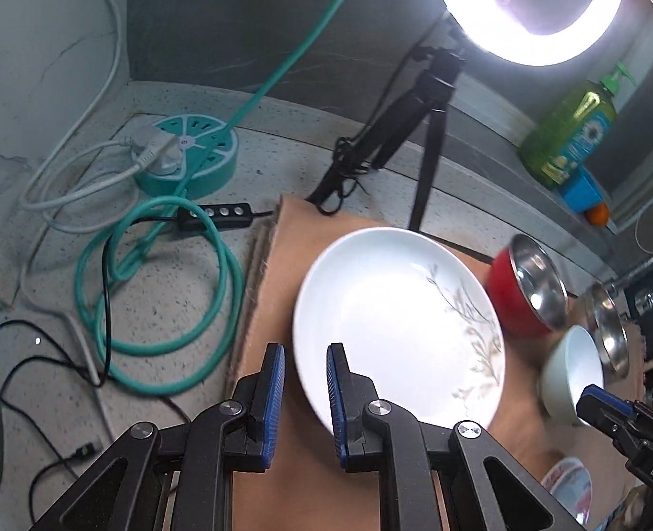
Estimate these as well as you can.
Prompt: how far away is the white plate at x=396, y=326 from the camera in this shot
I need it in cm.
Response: 21.2

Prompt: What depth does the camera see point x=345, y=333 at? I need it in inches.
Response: 7.5

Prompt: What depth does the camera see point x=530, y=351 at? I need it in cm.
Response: 25.4

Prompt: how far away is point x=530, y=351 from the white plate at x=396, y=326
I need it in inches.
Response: 7.2

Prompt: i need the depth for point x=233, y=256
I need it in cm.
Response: 23.3

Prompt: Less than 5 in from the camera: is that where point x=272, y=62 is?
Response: no

